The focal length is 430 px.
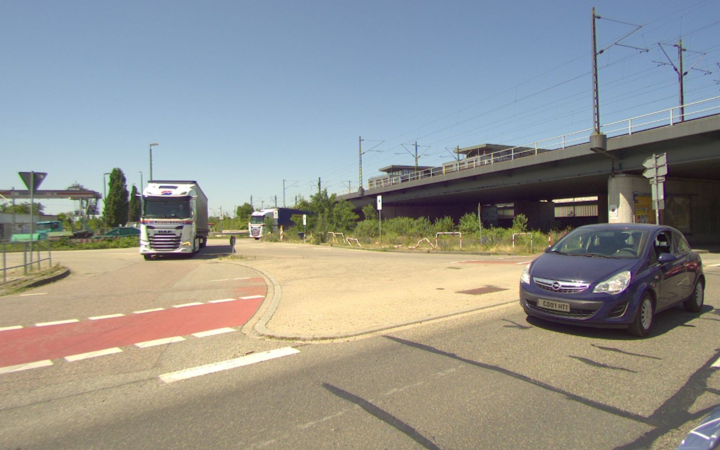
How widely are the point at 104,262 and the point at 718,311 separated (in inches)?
879

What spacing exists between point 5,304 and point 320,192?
141 feet

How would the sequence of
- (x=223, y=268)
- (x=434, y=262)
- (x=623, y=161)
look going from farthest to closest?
(x=623, y=161) → (x=434, y=262) → (x=223, y=268)

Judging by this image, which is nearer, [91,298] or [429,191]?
[91,298]

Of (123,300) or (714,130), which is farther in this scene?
(714,130)

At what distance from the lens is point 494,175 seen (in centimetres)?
4148

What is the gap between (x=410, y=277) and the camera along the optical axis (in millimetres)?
12463

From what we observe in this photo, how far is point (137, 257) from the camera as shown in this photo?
2327 centimetres

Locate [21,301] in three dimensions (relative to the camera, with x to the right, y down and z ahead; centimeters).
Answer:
(-686, 150, 873)

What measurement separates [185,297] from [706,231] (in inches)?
1509

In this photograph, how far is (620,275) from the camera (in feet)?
18.6

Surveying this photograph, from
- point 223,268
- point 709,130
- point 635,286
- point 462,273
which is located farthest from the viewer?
point 709,130

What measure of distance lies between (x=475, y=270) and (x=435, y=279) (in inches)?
138

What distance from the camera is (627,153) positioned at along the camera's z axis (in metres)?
28.8

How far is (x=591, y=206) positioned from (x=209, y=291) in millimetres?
67651

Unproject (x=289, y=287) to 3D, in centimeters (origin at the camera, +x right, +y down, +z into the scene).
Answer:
(-174, 149, 1061)

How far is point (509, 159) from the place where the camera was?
120ft

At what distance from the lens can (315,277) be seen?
41.7 feet

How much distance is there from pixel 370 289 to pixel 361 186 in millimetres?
57495

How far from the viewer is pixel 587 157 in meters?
31.6

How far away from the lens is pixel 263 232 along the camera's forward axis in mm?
55981

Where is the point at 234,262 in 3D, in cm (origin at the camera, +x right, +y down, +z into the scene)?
(-557, 160, 1912)

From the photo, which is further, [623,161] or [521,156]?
[521,156]
